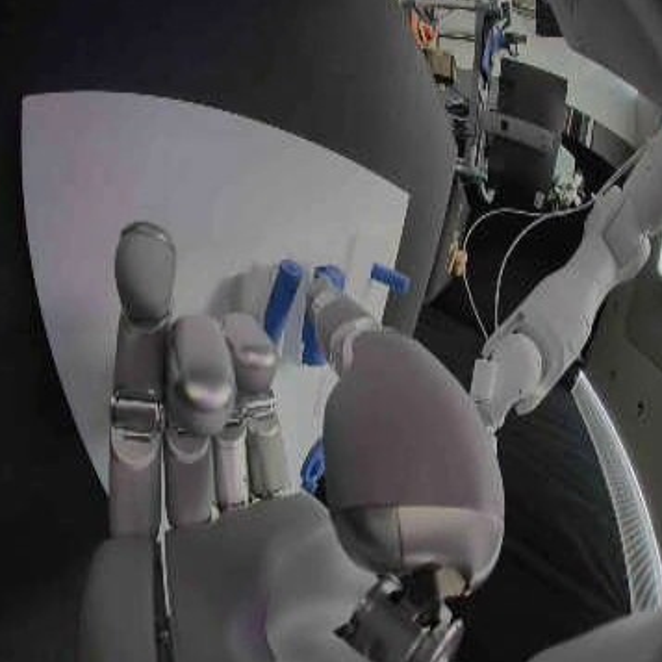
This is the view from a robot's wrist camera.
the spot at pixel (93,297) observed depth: 72 millimetres
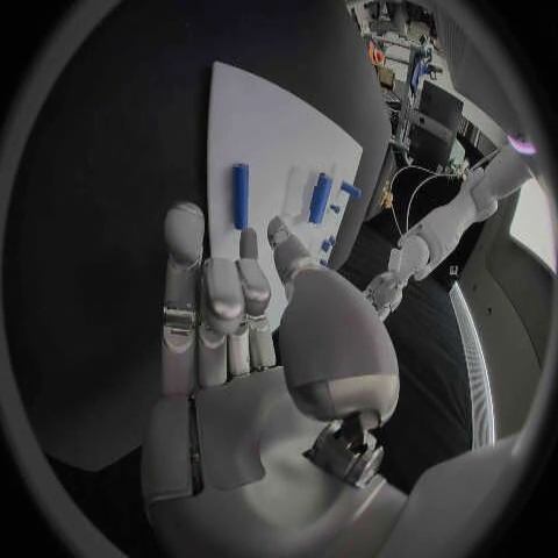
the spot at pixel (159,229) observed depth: 108 millimetres
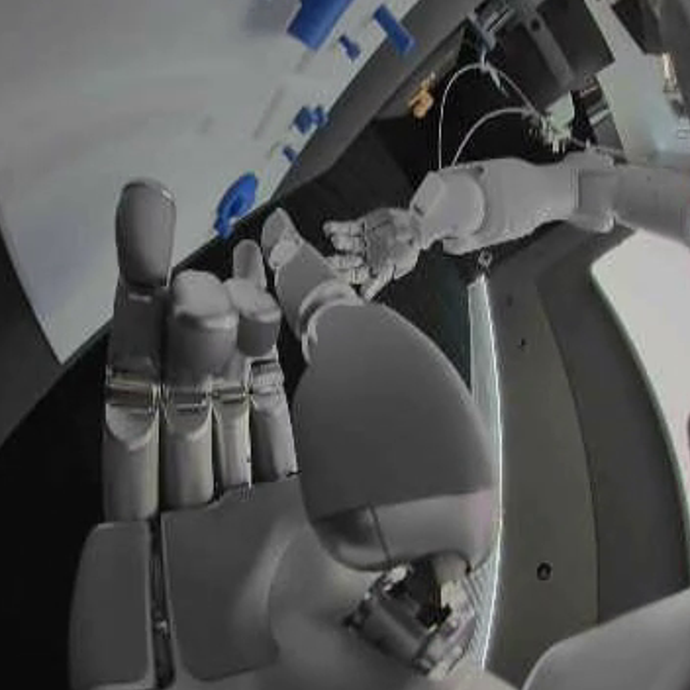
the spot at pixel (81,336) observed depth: 171 millimetres
